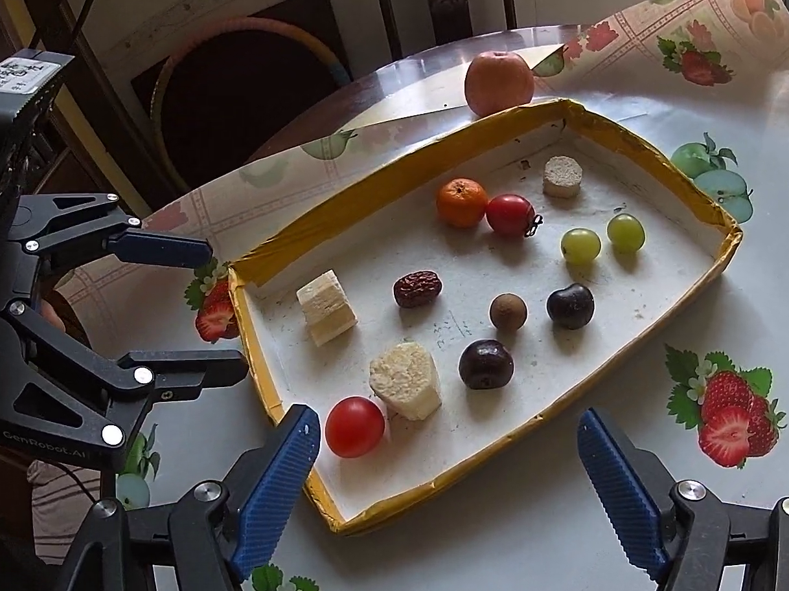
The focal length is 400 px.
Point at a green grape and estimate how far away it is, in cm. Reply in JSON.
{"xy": [582, 245], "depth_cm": 23.9}
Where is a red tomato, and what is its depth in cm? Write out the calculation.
Location: (355, 425)
Opposite edges: (329, 412), (377, 444)
Apparent size = √((377 - 329)² + (444 - 412)²) = 58 px
True size ≈ 2.8 cm
Distance = focal length · true size / apparent size = 400 · 2.8 / 58 = 19.3 cm
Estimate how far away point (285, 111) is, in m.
1.177
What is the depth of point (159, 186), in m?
1.175
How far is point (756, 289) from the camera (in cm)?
21.9
